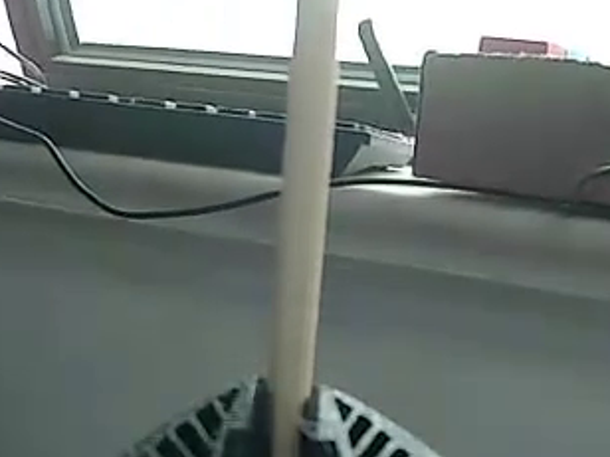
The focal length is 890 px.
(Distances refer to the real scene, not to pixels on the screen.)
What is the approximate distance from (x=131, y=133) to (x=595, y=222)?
19.4 centimetres

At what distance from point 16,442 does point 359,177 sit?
0.255 m

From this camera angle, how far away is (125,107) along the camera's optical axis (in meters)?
0.383

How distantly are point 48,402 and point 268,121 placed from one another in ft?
0.675

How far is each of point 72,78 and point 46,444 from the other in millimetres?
481

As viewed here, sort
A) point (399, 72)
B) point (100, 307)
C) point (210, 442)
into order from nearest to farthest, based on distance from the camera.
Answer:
point (210, 442) < point (100, 307) < point (399, 72)

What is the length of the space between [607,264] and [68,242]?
0.876ft

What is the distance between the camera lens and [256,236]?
0.365 metres

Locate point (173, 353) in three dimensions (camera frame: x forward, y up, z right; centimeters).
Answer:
(43.4, -6.0, -6.4)

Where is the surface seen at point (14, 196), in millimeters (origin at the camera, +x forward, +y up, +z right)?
(415, 14, -133)

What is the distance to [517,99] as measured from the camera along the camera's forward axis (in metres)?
0.316

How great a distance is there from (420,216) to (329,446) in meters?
0.228

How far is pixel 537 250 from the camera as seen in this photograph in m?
0.320

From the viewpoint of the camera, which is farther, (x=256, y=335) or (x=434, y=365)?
(x=256, y=335)

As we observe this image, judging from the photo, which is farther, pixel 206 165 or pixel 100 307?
pixel 100 307

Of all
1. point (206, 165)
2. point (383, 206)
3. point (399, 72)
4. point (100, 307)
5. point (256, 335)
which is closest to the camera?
point (383, 206)

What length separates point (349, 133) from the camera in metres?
0.354

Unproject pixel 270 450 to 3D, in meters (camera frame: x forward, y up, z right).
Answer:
(0.124, -0.031, -0.005)

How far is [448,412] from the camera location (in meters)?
0.379

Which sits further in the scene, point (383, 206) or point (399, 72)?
point (399, 72)

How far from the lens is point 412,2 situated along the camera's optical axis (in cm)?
74.7

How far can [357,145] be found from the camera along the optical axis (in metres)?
0.352

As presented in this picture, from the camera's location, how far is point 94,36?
35.03 inches
